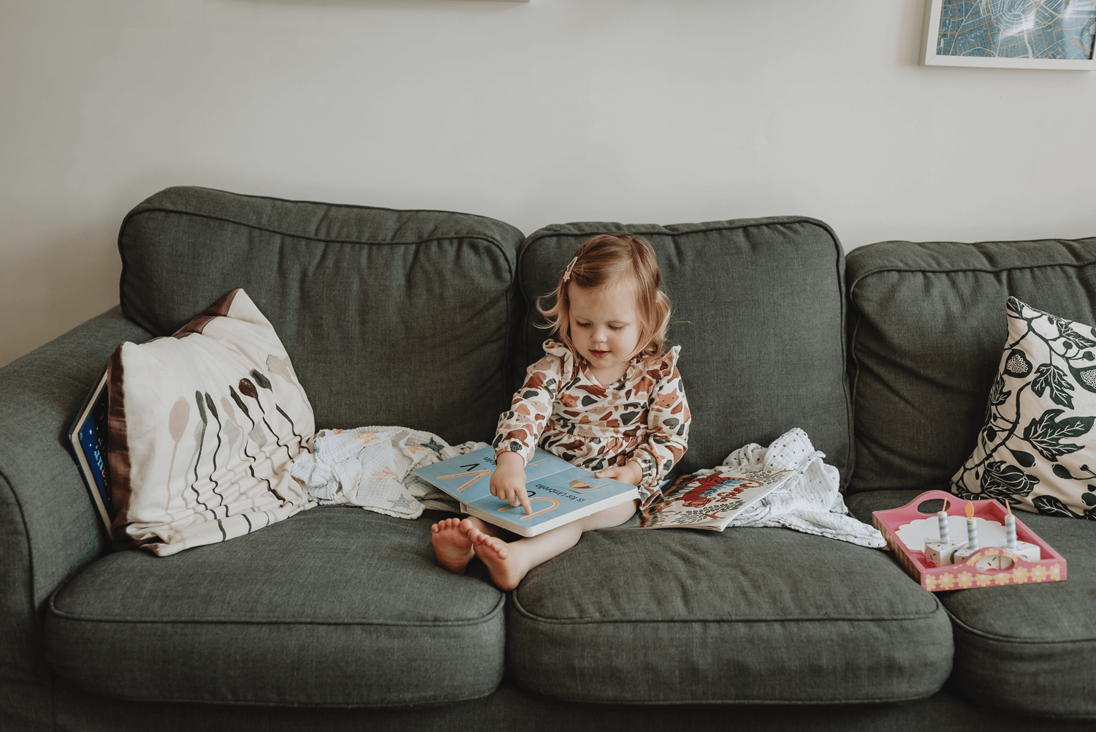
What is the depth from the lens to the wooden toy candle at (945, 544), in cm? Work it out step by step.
Edges: (948, 501), (925, 557)
Real size across the line of sight: about 9.8 cm
Size in pixels = sqrt((948 - 925)^2 + (557 - 501)^2) = 61 px
Focal length: about 740 px
Distance from the camera = focal length * real size / size in pixels = 740 * 9.8 / 61 = 118.9 cm
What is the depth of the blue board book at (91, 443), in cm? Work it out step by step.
Edges: (103, 371), (109, 535)
Real size across the line of sight: about 27.1 cm
Size in pixels = sqrt((109 - 103)^2 + (535 - 371)^2) = 164 px
Distance from the camera = focal length * real size / size in pixels = 740 * 27.1 / 164 = 122.3 cm
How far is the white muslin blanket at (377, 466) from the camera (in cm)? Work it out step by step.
Edges: (290, 472), (456, 501)
Real size across the line of sight: about 33.3 cm
Size in pixels = sqrt((456 - 290)^2 + (501 - 472)^2) = 169 px
Distance from the camera = focal length * real size / size in pixels = 740 * 33.3 / 169 = 145.8 cm
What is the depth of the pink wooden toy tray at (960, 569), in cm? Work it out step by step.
Edges: (873, 512), (1066, 577)
Real size across the line of sight: about 32.3 cm
Size in pixels = sqrt((1066 - 873)^2 + (577 - 512)^2) = 204 px
Distance from the camera = focal length * real size / size in pixels = 740 * 32.3 / 204 = 117.2 cm
